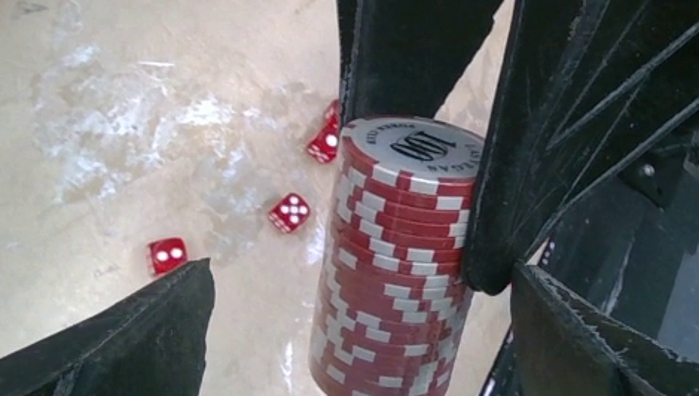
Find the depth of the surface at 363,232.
roughly 0.142 meters
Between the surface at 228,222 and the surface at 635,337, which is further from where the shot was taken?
the surface at 228,222
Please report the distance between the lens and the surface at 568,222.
roughly 0.462 meters
